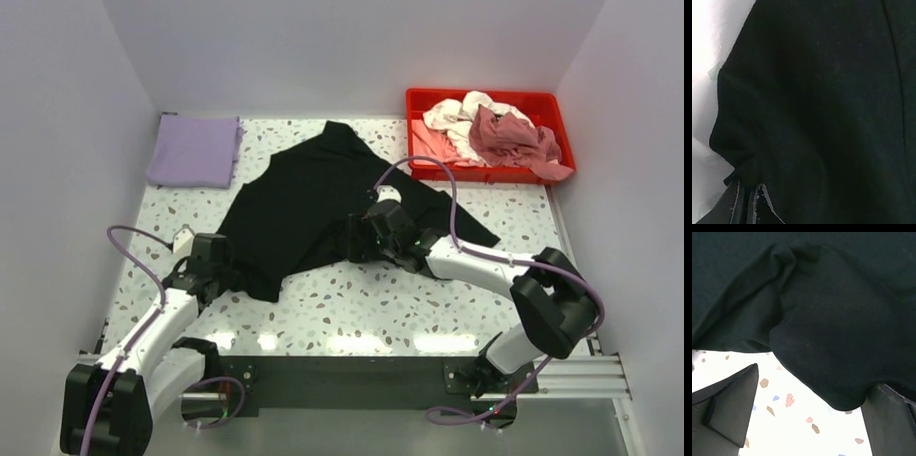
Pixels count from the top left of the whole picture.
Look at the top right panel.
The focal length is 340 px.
The z-distance from the camera to the black cloth @ (855, 96) is seventeen centimetres.
The z-distance from the camera to the spot at (811, 78) is sixteen centimetres.
The z-distance from the camera to the spot at (809, 141) is seventeen centimetres.
The z-distance from the camera to the spot at (828, 217) is eighteen centimetres.
